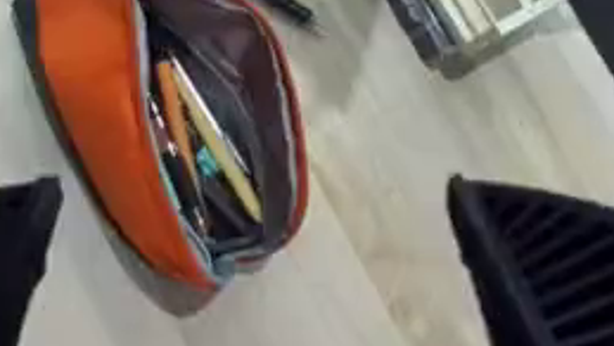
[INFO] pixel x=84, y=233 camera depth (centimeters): 51.4
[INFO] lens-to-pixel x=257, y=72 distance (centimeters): 48.0
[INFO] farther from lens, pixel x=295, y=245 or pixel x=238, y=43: pixel x=295, y=245
